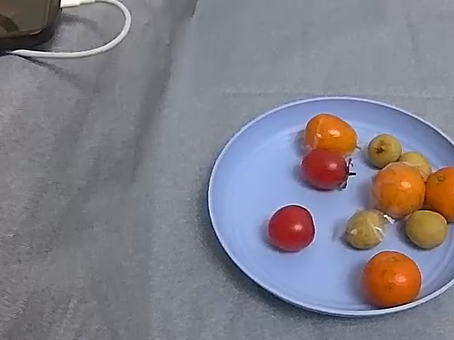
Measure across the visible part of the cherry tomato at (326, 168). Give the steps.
Actual size ≈ 3.4 cm
Endpoints: (301, 168), (349, 168)
Apparent size = 349 − 301 = 48 px
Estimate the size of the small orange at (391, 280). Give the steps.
Actual size ≈ 3.4 cm
Endpoints: (391, 251), (391, 306)
Apparent size = 306 − 251 = 55 px
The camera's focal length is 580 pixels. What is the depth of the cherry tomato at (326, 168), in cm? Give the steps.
Distance from the camera = focal length × actual size ÷ apparent size = 580 × 3.4 ÷ 48 = 41.1 cm
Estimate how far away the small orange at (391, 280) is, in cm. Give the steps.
Distance from the camera = focal length × actual size ÷ apparent size = 580 × 3.4 ÷ 55 = 35.9 cm
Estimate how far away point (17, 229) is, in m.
0.286
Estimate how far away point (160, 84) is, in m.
0.456
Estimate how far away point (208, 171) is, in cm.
44.0
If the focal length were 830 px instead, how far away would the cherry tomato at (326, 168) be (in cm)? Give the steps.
Distance from the camera = focal length × actual size ÷ apparent size = 830 × 3.4 ÷ 48 = 58.8 cm
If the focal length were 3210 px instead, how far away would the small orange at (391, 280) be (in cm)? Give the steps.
Distance from the camera = focal length × actual size ÷ apparent size = 3210 × 3.4 ÷ 55 = 198.4 cm
